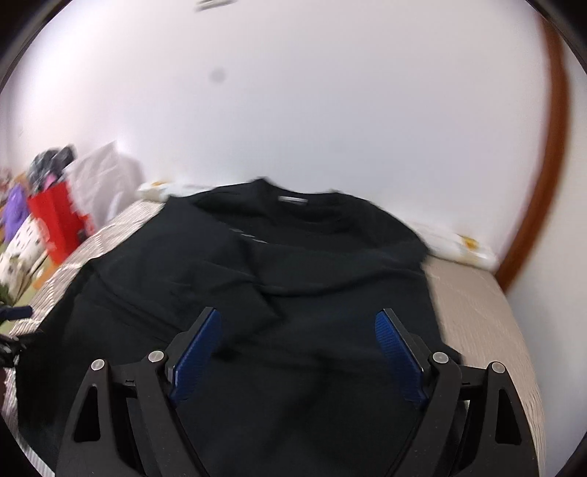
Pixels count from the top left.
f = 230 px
[request] Find the black shirt. Give the pixel, then the depth in centimeters.
[reply] (x=293, y=264), 32.4 cm
